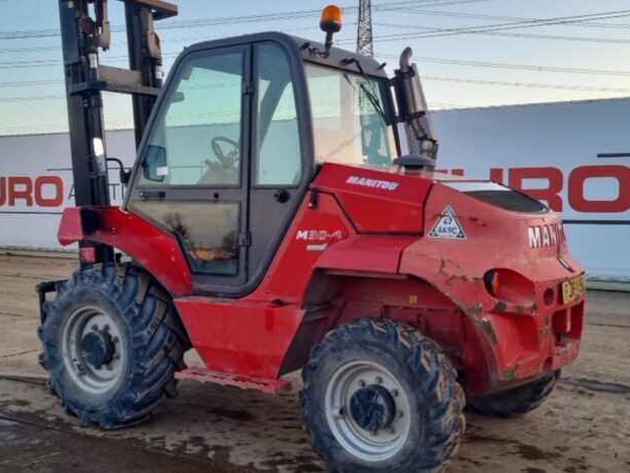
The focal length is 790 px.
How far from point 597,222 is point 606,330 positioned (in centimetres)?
347

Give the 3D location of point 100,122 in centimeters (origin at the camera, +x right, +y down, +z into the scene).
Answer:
(-156, -83, 569)

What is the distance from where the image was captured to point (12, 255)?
59.2 feet

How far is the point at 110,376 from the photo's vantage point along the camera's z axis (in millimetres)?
5268

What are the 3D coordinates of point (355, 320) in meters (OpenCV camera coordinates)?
(0.23, 0.47, 4.38)

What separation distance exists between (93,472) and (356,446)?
1.50 meters

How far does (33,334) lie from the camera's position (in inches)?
334

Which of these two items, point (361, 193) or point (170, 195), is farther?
point (170, 195)

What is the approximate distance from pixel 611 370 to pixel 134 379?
4.24 m

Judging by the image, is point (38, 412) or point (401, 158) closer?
point (401, 158)

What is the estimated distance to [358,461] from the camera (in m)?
4.15

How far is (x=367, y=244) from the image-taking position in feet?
14.0

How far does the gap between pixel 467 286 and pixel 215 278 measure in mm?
1686

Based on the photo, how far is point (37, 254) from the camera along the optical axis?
17613 millimetres

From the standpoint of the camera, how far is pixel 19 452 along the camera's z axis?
4765 mm

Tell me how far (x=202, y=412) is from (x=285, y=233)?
1.76 metres

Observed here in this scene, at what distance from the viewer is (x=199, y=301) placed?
15.8 ft

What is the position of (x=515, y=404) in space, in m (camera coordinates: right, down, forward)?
(1.36, 1.14, 5.36)

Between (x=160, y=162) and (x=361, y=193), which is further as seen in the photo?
(x=160, y=162)

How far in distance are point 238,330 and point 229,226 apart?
65 cm

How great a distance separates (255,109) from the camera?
4.73m
